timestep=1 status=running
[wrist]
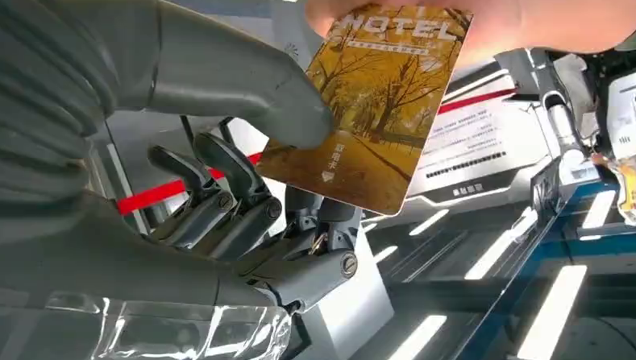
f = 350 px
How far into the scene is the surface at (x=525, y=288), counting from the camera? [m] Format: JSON {"estimate_m": 3.25}
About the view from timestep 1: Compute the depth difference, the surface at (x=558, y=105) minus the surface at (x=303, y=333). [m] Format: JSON {"estimate_m": -2.18}
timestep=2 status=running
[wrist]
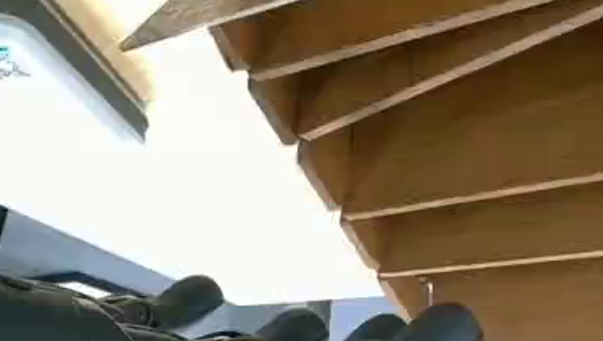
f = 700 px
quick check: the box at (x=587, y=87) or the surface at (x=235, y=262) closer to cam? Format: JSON {"estimate": "box at (x=587, y=87)"}
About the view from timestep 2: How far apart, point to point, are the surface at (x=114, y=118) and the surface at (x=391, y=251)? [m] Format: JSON {"estimate_m": 0.18}
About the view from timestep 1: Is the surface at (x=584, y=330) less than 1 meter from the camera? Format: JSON {"estimate": false}
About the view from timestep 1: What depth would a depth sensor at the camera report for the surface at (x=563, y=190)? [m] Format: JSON {"estimate_m": 4.93}
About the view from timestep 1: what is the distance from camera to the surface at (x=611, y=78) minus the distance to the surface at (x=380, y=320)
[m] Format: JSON {"estimate_m": -2.39}
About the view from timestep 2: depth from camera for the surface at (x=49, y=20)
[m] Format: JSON {"estimate_m": 0.28}
